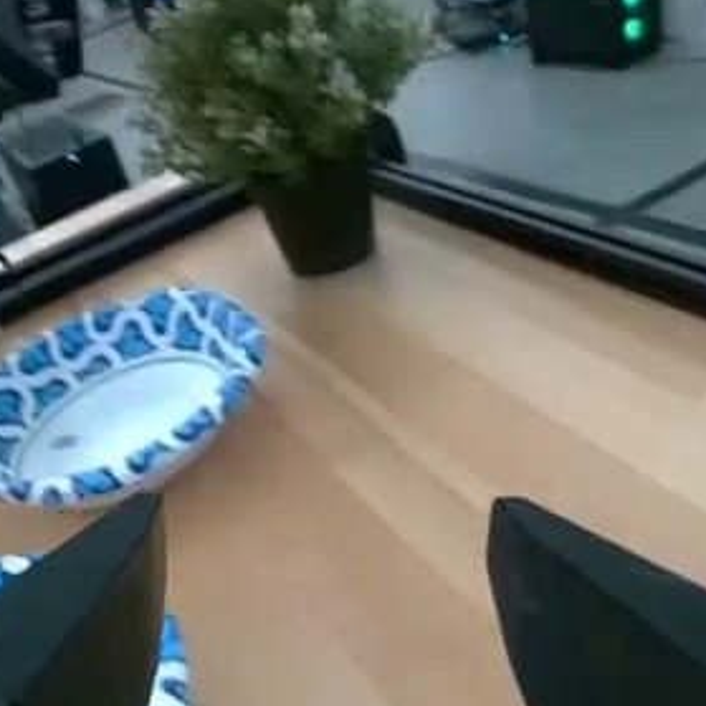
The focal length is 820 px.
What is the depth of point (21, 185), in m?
2.426
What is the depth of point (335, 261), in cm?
55.7
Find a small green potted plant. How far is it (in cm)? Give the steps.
Pixel: (292, 44)
Endpoints: (147, 60), (373, 123)
Size in pixels = √((373 − 147)² + (123 − 60)²) = 235 px
Real size ≈ 13.6 cm
Depth = focal length × real size / size in pixels = 820 × 13.6 / 235 = 47.5 cm
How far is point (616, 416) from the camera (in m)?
0.362
